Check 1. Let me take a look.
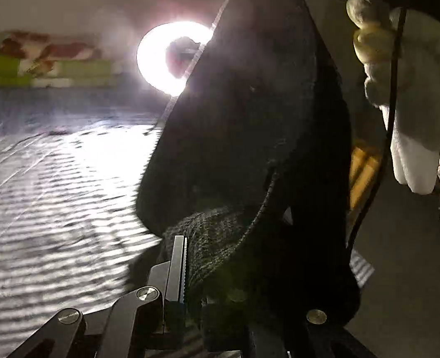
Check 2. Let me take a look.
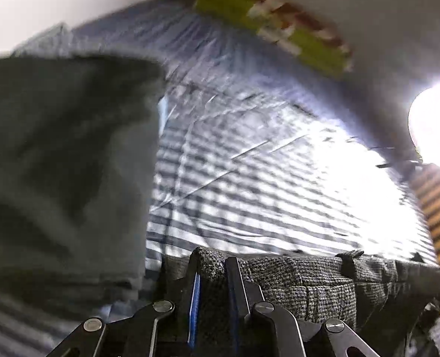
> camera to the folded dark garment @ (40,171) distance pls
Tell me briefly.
That's 157mm.
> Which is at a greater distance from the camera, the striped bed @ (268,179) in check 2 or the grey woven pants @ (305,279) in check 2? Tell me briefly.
The striped bed, it's more distant.
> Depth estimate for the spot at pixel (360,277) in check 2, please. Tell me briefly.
Roughly 159mm.
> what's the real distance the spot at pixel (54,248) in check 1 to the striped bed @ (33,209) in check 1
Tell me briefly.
My estimate is 132mm.
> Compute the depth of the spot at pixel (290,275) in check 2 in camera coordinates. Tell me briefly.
Close to 146mm.
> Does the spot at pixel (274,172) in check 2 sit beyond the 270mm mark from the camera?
yes
